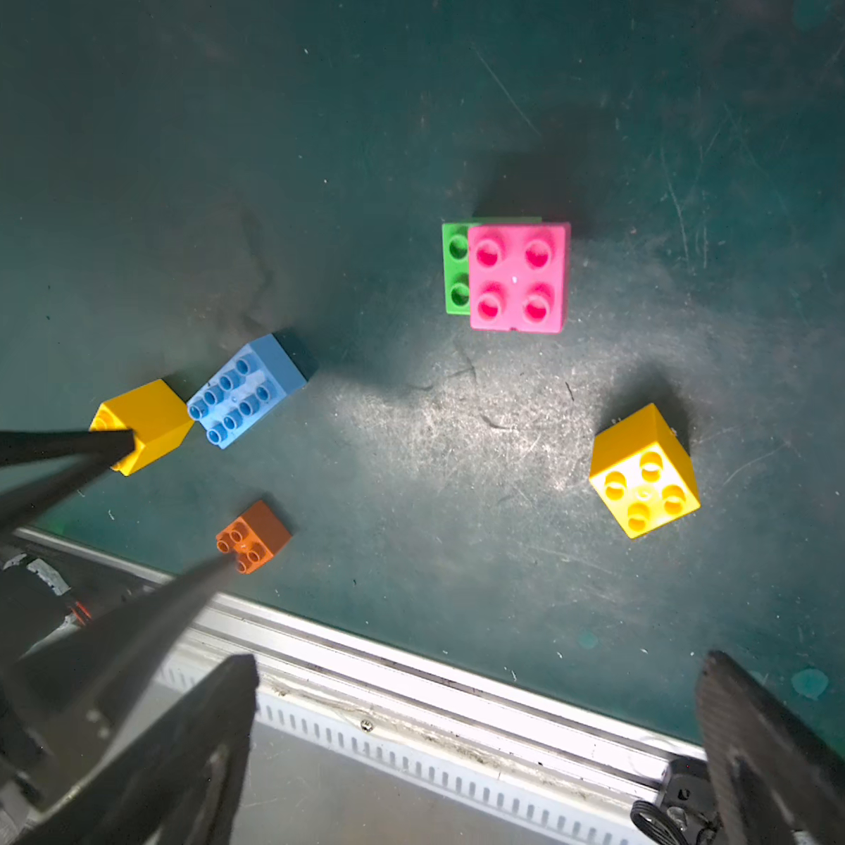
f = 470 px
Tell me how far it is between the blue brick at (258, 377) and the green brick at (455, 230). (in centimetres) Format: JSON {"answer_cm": 13.6}
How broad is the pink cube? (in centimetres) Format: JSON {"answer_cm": 3.3}
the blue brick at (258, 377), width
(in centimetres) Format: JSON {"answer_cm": 3.2}
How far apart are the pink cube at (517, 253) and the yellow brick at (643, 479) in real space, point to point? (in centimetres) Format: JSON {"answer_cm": 9.6}
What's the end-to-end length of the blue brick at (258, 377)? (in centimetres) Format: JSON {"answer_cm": 6.4}
